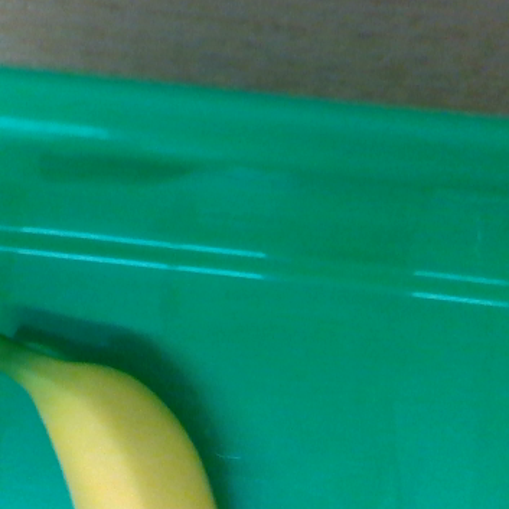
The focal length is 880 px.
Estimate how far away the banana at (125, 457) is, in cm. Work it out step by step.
Real size ≈ 3.5 cm
Opposite edges: (68, 485), (183, 431)
Size in the image = √((183 − 68)² + (485 − 431)²) = 127 px
Distance = focal length × real size / size in the image = 880 × 3.5 / 127 = 24.3 cm
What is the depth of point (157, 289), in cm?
26.9
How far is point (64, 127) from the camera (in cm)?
14.1
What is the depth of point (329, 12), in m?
0.27
